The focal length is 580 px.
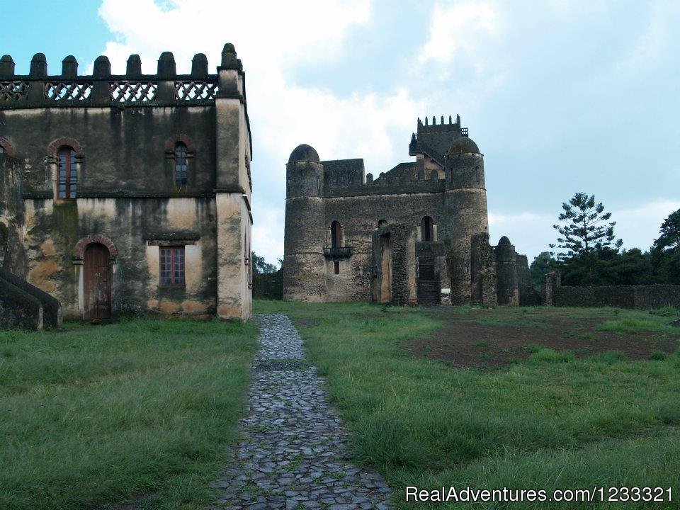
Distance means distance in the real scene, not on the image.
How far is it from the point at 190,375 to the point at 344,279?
37.2 meters

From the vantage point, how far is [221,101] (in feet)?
54.6

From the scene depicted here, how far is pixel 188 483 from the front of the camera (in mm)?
4488

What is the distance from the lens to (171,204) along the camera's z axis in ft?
54.6

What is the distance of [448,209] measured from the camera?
1699 inches

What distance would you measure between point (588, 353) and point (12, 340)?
37.9ft

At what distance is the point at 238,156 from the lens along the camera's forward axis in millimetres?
16562

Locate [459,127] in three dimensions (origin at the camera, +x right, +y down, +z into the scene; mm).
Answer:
(13012, -13939, 63094)

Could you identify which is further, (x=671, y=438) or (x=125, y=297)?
(x=125, y=297)

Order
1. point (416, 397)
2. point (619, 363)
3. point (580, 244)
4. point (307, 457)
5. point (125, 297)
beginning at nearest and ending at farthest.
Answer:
point (307, 457) < point (416, 397) < point (619, 363) < point (125, 297) < point (580, 244)

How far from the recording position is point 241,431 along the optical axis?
6113 millimetres

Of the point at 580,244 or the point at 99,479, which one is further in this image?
the point at 580,244

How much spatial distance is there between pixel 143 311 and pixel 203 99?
6.42 m

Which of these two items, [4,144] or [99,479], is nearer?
[99,479]

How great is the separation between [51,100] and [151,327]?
7.72 m

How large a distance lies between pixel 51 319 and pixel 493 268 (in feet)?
91.5

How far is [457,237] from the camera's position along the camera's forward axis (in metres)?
42.0

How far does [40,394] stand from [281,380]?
11.1 ft

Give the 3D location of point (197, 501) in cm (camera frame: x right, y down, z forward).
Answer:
(-105, 181, 424)

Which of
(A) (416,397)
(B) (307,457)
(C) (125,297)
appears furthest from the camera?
(C) (125,297)

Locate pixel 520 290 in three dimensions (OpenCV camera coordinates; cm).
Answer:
(1303, 259, 4184)

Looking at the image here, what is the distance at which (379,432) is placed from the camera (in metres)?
5.45

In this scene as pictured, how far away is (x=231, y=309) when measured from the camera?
16.2 metres
